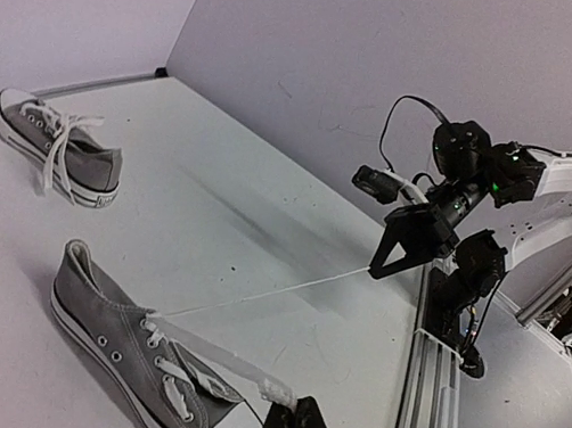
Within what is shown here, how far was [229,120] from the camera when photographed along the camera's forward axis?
821mm

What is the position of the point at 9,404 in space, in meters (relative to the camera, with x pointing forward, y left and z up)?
(0.230, 0.221, -0.151)

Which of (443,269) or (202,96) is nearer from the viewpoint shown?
(443,269)

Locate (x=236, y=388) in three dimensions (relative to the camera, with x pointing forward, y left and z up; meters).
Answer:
(0.355, 0.050, -0.172)

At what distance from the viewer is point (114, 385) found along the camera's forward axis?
296 millimetres

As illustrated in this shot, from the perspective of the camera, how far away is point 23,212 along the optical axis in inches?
14.71

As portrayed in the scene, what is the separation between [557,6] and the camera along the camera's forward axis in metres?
0.531

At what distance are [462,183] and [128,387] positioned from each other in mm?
442

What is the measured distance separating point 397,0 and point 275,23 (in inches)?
10.28

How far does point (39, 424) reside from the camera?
233mm

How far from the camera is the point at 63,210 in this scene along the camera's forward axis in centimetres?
41.0

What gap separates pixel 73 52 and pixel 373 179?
576 mm

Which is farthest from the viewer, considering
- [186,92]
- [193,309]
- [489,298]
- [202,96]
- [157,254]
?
[202,96]

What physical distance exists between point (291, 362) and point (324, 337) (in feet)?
0.234

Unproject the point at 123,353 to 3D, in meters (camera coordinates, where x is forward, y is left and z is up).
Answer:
(0.284, 0.133, -0.113)

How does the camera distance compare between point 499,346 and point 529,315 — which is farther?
point 529,315

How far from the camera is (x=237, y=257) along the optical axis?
1.672 ft

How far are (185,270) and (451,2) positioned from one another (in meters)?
0.656

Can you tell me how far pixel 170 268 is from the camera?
43.5cm

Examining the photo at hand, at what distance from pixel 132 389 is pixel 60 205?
0.250 meters

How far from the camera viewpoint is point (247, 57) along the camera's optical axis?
81.3cm

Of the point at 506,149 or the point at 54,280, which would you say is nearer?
the point at 54,280

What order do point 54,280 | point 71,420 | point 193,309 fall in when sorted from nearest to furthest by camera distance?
point 71,420 < point 54,280 < point 193,309
